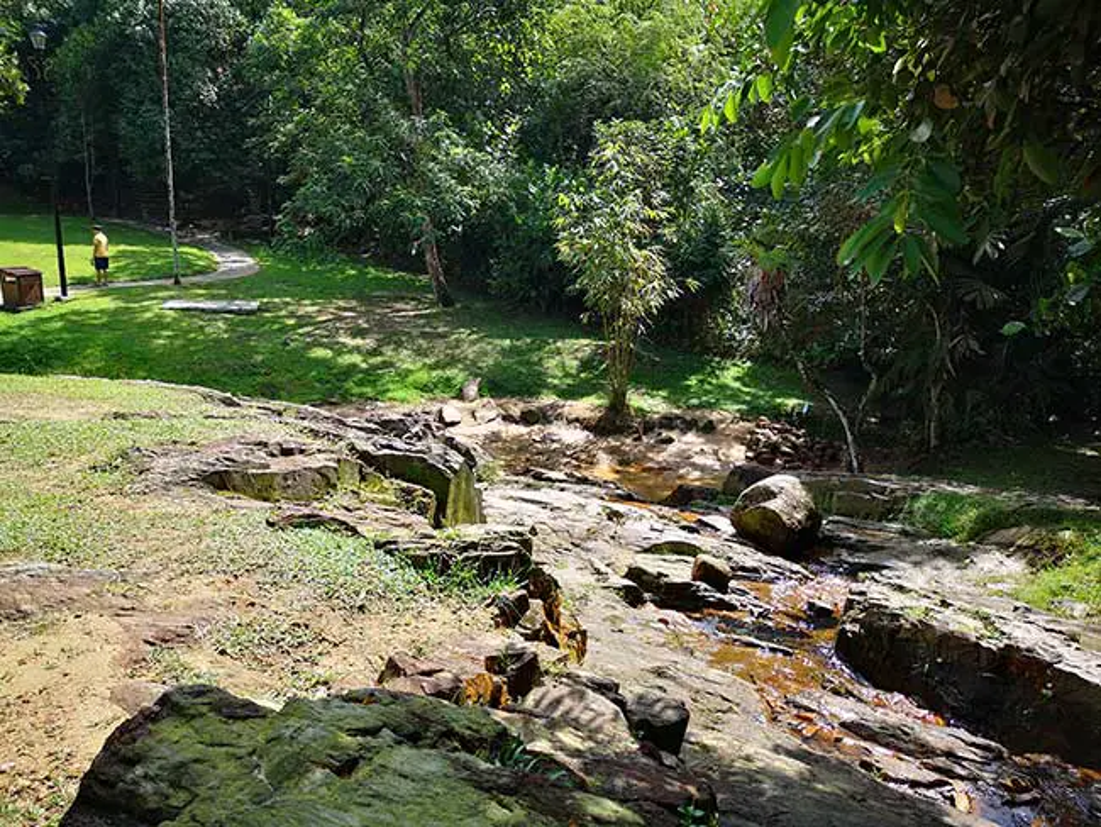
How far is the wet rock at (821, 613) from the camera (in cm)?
809.0
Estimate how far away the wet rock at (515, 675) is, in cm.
401.6
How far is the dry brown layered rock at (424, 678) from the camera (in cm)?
357.6
